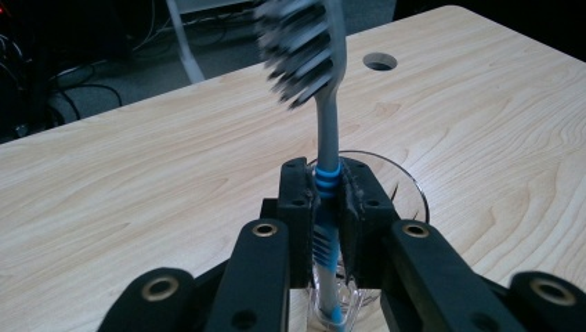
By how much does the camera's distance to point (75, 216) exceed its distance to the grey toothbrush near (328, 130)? 18.7 centimeters
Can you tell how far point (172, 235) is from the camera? 26.6 centimeters
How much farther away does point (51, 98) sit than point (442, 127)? 108.1 centimeters
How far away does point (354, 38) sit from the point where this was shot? 48.6 centimeters
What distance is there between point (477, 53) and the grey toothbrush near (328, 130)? 48.5 centimeters
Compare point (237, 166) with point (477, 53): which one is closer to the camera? point (237, 166)
